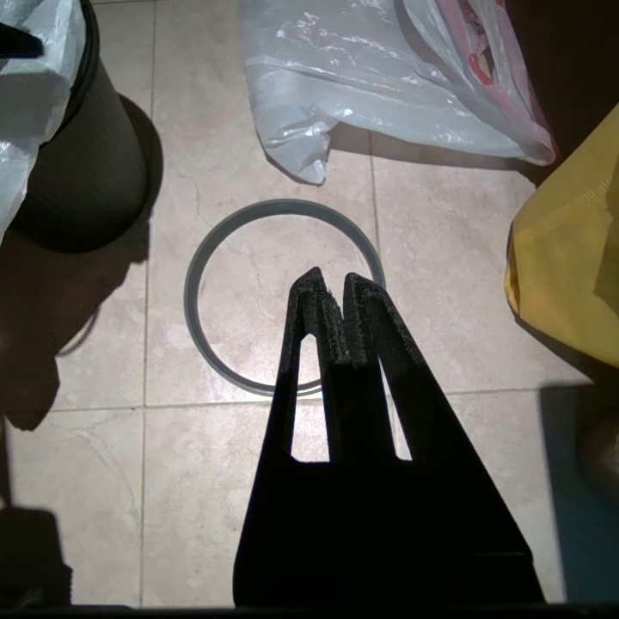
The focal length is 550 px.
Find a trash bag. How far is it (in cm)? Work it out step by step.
Pixel: (412, 74)
Endpoints: (249, 94), (526, 70)
Apparent span = √((526 − 249)² + (94 − 70)²) = 278 px
Actual span ≈ 34.7 cm
Distance from the camera = focal length × actual span ÷ apparent span = 550 × 34.7 ÷ 278 = 68.7 cm
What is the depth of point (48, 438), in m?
0.662
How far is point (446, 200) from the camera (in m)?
0.712
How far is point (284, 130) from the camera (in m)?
0.676
